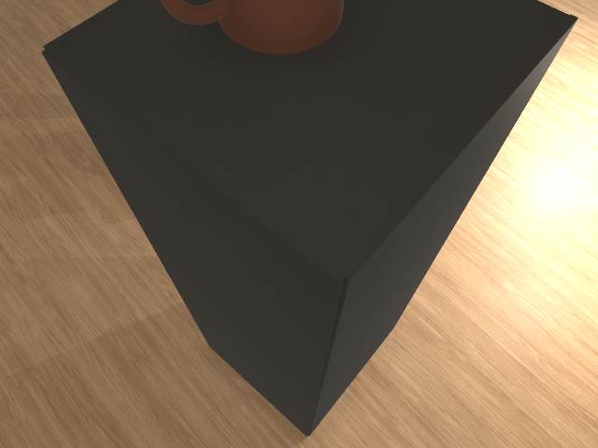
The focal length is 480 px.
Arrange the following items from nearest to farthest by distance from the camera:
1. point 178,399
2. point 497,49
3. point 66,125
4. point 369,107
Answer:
point 369,107, point 497,49, point 178,399, point 66,125

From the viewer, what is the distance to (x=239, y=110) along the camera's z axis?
10.50 inches

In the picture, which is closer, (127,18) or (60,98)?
(127,18)

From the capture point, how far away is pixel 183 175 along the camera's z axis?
0.867ft

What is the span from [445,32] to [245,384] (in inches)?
26.99

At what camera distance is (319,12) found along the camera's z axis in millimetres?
272

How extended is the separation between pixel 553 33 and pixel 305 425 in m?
0.584

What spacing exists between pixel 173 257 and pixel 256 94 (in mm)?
244

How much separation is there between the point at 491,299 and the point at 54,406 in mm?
797

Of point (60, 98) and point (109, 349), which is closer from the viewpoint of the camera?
point (109, 349)

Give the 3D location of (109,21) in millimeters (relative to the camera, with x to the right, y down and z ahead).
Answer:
(-118, -126, 302)

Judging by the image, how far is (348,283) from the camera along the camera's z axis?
0.220 metres

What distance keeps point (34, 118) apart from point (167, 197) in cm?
98.0

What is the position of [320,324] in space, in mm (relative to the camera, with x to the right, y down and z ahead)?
(13, 59, 283)

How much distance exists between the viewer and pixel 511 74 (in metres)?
0.282

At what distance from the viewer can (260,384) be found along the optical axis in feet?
2.360

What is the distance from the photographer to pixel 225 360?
836 millimetres

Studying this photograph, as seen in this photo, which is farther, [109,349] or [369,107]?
[109,349]

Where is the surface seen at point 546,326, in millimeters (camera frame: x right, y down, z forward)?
(453, 187, 884)

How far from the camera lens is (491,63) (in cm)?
28.6

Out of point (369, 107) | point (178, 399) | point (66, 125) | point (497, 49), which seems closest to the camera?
point (369, 107)

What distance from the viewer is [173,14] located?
0.257 meters

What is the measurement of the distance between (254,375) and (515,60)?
54.9cm
